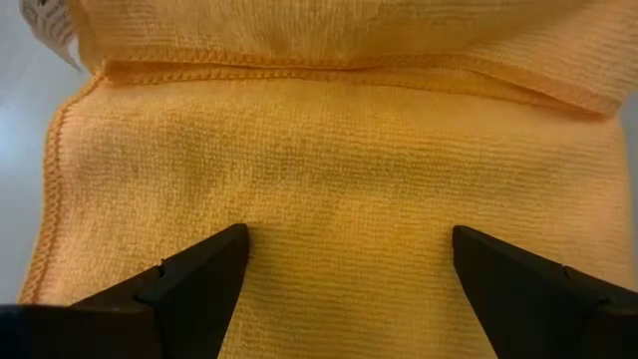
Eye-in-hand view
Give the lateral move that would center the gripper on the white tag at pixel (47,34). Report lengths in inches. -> 3.8 to the left
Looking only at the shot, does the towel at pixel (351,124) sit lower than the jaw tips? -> no
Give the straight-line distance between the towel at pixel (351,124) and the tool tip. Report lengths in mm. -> 38
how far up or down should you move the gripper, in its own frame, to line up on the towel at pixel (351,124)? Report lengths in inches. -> 1.5 up
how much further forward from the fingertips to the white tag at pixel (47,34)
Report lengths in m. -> 0.014
